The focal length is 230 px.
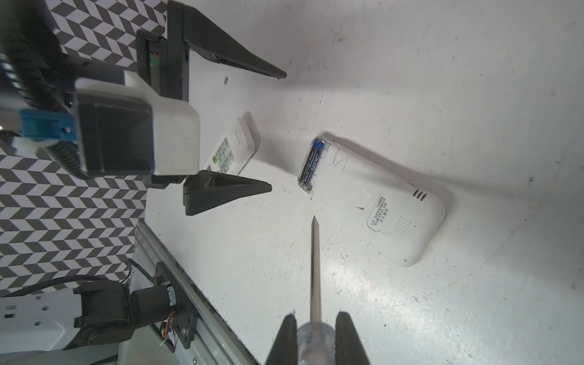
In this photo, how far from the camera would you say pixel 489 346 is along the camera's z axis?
4.91 inches

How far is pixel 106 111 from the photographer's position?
0.339ft

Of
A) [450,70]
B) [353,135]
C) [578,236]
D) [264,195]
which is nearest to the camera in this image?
[578,236]

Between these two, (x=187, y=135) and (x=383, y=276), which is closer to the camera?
(x=187, y=135)

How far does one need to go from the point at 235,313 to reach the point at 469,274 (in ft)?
0.95

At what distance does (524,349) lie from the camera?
0.11 metres

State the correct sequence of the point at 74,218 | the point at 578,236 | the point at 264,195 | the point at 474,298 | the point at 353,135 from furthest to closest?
the point at 74,218
the point at 264,195
the point at 353,135
the point at 474,298
the point at 578,236

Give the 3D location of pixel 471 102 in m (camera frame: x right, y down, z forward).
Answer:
(0.118, -0.049, 0.146)

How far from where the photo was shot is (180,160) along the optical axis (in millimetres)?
123

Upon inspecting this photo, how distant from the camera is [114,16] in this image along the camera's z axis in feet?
1.93

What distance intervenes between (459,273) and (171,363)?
0.54m

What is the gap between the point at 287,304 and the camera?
0.807 feet

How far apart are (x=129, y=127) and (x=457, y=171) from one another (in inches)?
7.34

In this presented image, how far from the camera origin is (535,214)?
118mm

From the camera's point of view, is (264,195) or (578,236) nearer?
(578,236)

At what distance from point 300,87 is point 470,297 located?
0.23m

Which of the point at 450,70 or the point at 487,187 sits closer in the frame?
the point at 487,187

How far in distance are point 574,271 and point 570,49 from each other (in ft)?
0.36

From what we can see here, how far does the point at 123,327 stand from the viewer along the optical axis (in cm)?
37.6

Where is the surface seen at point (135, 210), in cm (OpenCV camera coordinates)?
(-44.0, 7.9, 68.2)

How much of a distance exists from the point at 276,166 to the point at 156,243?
1.446ft

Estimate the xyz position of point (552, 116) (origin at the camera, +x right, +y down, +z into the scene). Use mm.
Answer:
(144, -35, 118)

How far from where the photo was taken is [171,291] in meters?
0.44
